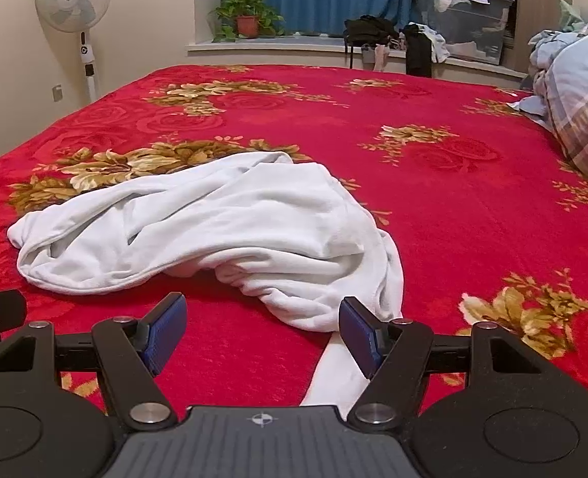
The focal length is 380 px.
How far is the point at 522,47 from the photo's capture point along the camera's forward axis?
174.2 cm

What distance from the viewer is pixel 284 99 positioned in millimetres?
1034

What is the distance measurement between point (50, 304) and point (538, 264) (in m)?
0.576

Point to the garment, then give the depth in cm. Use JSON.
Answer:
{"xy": [334, 376], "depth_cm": 28.7}

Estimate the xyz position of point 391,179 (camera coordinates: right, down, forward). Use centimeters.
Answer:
(16.2, -9.7, 61.6)

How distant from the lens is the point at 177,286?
36.5cm

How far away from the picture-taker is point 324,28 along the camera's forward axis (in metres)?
2.371

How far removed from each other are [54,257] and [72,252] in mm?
32

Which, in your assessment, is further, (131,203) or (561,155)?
(561,155)

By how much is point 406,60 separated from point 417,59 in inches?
2.51

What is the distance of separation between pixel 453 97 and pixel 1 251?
1389 millimetres

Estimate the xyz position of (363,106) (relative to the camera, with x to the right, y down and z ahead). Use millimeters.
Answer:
(200, -366, 1017)

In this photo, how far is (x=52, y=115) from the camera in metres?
1.799

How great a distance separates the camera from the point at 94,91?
1860 mm

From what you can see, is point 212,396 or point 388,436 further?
point 212,396

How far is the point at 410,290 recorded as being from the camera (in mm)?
386

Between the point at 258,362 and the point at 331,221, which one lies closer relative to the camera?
the point at 258,362

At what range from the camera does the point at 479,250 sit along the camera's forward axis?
0.455 m
